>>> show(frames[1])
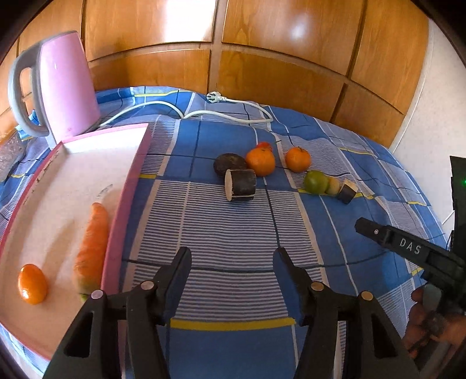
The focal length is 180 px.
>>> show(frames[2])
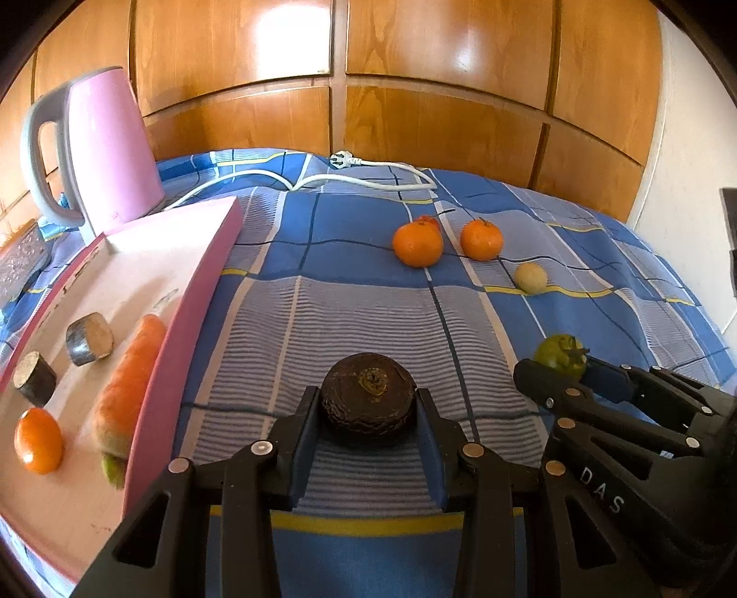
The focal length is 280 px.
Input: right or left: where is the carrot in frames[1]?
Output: Left.
